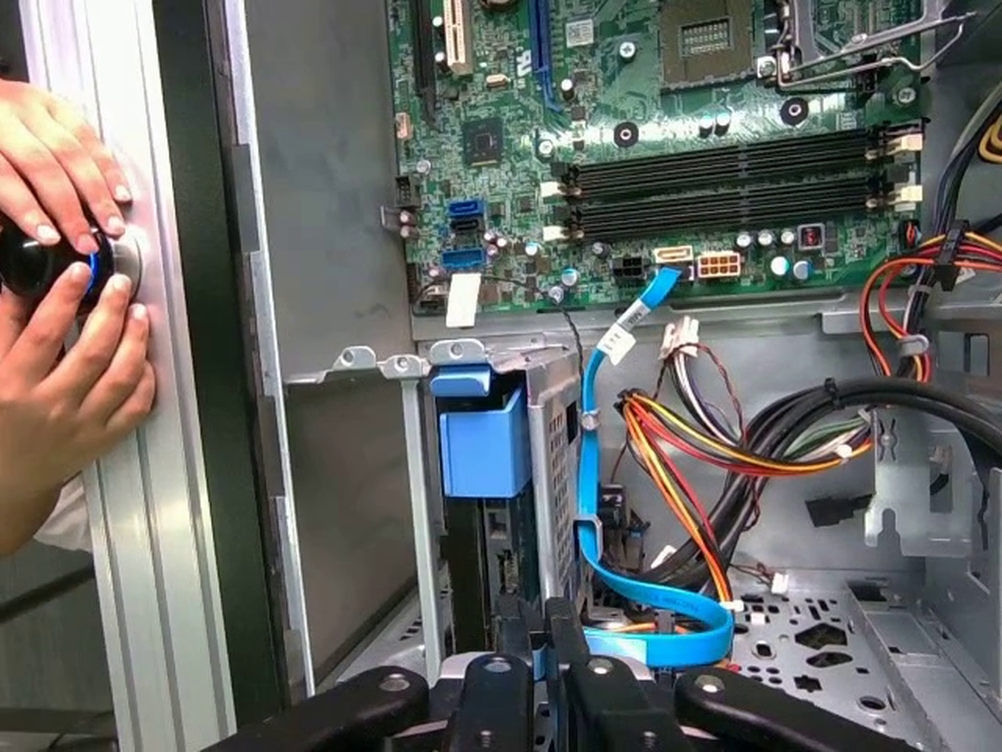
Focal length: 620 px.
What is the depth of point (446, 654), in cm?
20.5
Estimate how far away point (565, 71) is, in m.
0.303
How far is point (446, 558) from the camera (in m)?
0.198
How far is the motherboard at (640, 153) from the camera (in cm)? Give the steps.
Real span ~ 24.1 cm
Opposite edges: (398, 157), (920, 150)
Span in pixels = sqrt((920 - 398)**2 + (157 - 150)**2) = 522 px
Distance = focal length * real span / span in pixels = 620 * 24.1 / 522 = 28.6 cm
